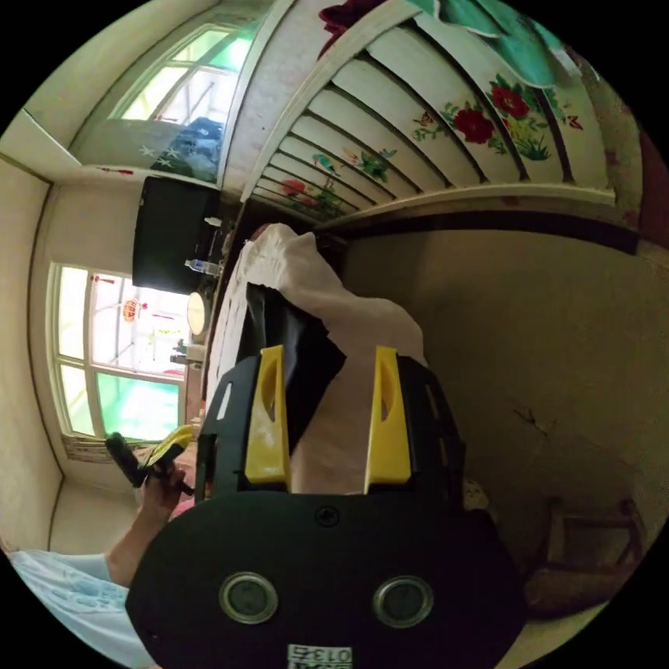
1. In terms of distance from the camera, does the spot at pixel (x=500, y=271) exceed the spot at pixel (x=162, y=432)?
no
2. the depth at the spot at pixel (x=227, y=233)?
130.1 cm.
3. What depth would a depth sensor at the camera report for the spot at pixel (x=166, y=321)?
Close to 335.0 cm.
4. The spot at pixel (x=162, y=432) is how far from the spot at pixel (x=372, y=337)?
Around 286.6 cm, point to point.
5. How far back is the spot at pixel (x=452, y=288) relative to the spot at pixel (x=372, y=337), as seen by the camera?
That's about 65.4 cm.
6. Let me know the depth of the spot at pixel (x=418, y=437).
Around 6.8 cm.
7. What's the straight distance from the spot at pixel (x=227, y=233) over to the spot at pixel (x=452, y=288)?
Somewhere around 141.9 cm.
